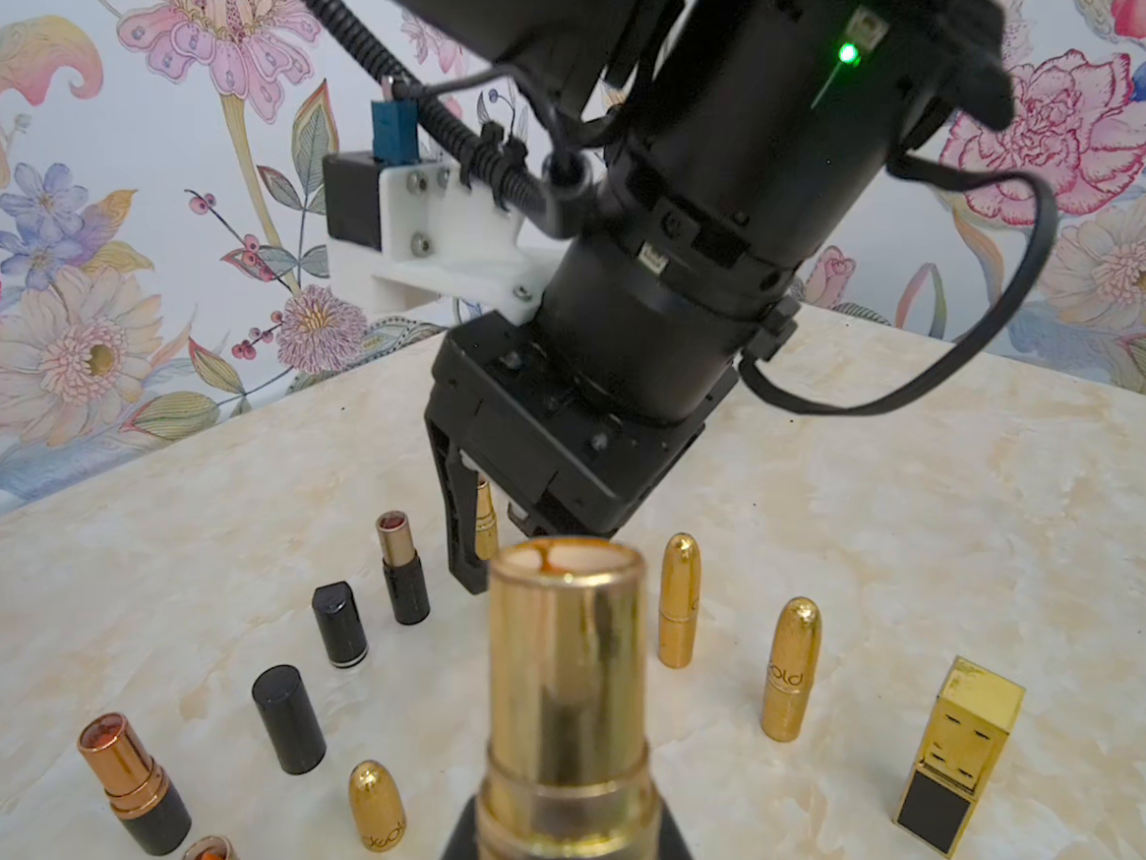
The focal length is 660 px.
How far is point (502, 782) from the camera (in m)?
0.070
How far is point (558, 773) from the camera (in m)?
0.067
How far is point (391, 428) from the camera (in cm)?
54.4
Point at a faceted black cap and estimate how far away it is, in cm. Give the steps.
Position in the image: (339, 626)
Edge pixels: (328, 585), (352, 667)
Size in pixels = sqrt((352 - 328)**2 + (667 - 585)**2) = 85 px
Real size ~ 4.5 cm
Depth = focal length * real size / size in pixels = 660 * 4.5 / 85 = 34.9 cm
